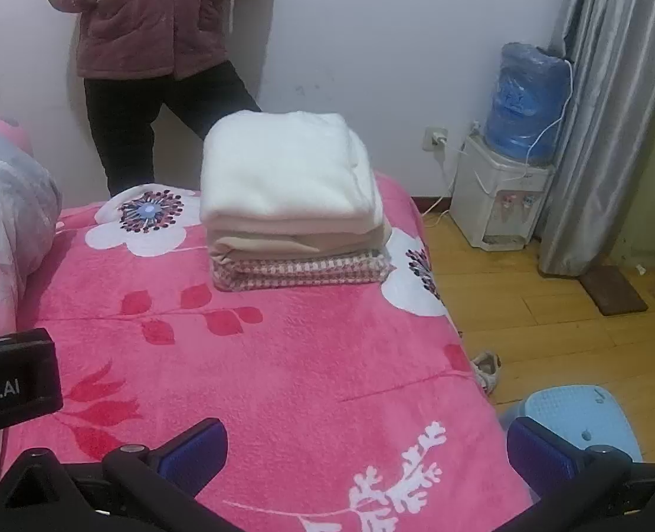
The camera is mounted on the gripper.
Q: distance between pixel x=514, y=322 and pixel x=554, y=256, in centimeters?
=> Approximately 32.9cm
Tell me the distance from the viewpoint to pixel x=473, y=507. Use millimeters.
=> Approximately 353mm
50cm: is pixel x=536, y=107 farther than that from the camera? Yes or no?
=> Yes
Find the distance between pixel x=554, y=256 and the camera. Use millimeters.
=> Approximately 1401mm
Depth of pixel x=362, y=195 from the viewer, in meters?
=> Approximately 0.526m
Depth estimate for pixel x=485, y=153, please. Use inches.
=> Approximately 55.0in
